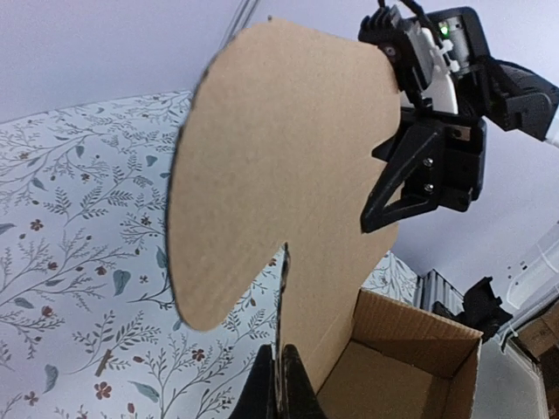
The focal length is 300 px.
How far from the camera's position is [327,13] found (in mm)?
552

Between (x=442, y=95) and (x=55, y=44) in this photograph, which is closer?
(x=442, y=95)

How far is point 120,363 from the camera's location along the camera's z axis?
0.733 ft

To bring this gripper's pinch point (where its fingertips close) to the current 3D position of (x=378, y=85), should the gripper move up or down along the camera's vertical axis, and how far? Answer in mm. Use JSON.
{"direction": "up", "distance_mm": 117}

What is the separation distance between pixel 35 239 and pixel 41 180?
0.323ft

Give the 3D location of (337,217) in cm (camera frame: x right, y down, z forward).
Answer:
(2.8, 0.6, 13.8)

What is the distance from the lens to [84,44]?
1.241 feet

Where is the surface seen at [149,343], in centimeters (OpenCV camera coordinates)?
(-12.5, 13.7, 25.4)

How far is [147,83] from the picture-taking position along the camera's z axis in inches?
22.43

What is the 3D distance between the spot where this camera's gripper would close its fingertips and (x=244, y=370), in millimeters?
227

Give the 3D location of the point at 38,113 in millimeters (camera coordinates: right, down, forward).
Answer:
(-410, -158, 383)

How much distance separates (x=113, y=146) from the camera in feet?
1.40

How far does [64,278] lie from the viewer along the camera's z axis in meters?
0.25

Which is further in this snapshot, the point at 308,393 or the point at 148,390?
the point at 148,390

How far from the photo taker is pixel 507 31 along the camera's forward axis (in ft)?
1.30

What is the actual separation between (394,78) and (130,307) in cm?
31.0

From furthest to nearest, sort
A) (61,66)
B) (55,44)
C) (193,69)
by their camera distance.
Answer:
(193,69), (61,66), (55,44)

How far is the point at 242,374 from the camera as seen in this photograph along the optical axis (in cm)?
27.6

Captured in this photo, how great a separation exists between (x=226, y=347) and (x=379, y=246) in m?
0.20

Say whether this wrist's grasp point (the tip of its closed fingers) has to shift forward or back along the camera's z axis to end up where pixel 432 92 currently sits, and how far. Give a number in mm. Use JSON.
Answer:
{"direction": "forward", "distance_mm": 84}

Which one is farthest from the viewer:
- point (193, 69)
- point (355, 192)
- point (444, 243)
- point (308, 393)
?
point (193, 69)

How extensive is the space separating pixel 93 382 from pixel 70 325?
0.197 ft

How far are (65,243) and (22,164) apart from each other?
0.15 m

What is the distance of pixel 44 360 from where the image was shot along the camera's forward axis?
0.604 feet

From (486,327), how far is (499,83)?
366 millimetres

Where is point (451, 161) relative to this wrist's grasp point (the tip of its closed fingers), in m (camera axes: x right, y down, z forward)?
(0.121, -0.083, 0.090)

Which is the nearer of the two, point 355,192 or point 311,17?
point 355,192
